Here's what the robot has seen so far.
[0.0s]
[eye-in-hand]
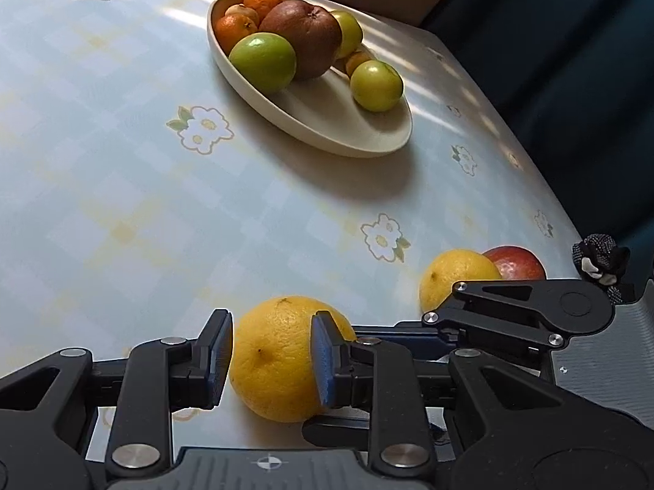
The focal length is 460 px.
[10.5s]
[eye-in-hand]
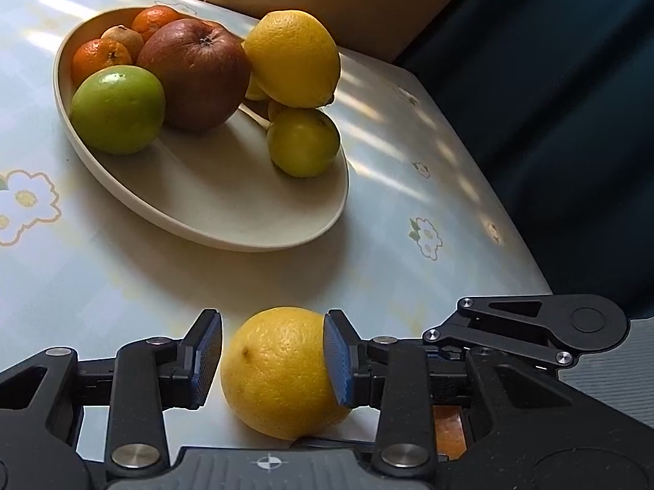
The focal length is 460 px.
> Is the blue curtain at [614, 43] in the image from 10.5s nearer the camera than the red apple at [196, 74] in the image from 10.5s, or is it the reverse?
red apple
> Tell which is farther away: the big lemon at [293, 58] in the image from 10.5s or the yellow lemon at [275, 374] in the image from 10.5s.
big lemon
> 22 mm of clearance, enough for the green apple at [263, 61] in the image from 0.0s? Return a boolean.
False
